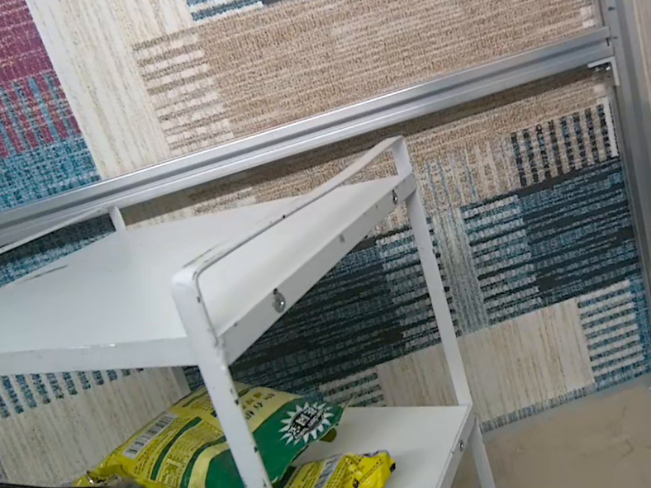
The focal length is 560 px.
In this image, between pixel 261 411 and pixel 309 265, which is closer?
pixel 309 265

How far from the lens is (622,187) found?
2.021ft

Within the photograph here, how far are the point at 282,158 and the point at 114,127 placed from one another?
0.17m

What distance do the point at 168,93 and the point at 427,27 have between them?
0.28 m

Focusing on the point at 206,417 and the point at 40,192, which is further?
the point at 40,192

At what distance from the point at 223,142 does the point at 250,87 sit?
6.1cm

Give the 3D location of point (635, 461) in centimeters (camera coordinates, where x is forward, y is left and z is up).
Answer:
(53.6, -31.6, -20.6)

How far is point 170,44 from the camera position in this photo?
583mm

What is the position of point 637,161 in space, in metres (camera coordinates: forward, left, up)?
(0.568, -0.348, 0.086)

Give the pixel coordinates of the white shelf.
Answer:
(111,305)

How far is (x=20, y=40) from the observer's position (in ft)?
1.91

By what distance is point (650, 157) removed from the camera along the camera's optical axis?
0.56 m

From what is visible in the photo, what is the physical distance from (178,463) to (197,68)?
36.5 centimetres

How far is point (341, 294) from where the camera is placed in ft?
2.30

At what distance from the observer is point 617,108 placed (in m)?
0.57

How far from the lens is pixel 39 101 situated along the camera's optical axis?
60.2 centimetres

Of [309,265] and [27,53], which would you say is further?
[27,53]

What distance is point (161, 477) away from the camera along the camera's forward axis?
15.20 inches
